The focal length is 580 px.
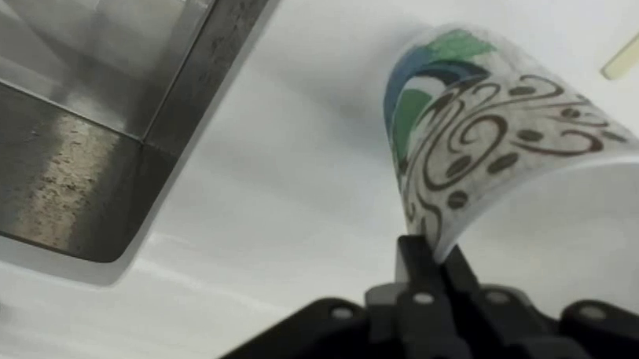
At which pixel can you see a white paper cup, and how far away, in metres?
(504, 118), 0.160 metres

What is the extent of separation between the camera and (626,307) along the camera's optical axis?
179mm

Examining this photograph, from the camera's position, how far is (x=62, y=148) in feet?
1.320

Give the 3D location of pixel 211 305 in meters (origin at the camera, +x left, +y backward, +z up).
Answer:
(0.064, -0.338, -0.075)

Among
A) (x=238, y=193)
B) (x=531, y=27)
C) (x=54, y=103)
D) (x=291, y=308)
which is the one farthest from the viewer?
(x=54, y=103)

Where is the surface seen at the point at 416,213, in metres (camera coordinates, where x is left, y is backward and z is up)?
(-0.029, -0.172, -0.010)

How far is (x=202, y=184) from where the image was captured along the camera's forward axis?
0.941 feet

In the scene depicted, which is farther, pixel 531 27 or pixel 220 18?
pixel 220 18

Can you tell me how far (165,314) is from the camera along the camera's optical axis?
33.7cm

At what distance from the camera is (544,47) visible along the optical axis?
26.6 cm

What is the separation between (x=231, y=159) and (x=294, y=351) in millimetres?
185

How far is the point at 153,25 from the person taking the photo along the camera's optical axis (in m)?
0.414

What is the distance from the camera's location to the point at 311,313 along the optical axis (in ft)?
0.391

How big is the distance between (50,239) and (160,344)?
0.091 metres

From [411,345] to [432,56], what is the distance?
0.455ft

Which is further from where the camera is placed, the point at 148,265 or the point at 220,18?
the point at 220,18

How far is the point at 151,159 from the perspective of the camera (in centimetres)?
42.9

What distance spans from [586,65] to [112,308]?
281mm
